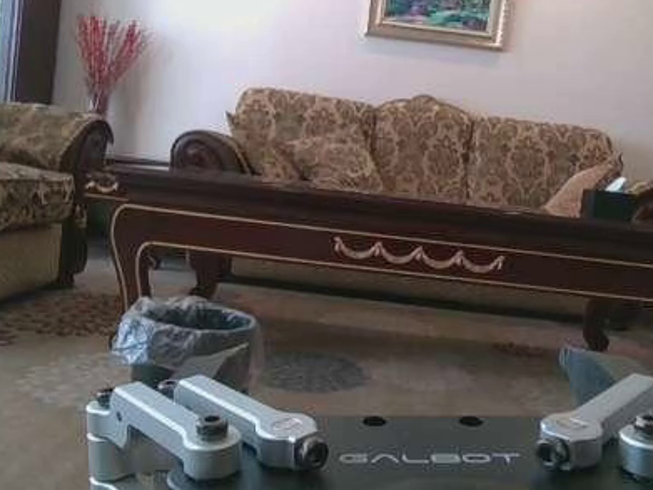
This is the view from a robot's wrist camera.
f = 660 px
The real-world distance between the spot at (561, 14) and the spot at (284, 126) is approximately 1.72 m.
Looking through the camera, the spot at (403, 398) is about 1.69 m away.
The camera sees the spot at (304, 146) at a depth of 3.31 m.
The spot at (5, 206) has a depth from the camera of 1.93 m.
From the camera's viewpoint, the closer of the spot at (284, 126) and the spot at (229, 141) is the spot at (229, 141).
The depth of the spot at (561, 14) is 3.60 m.
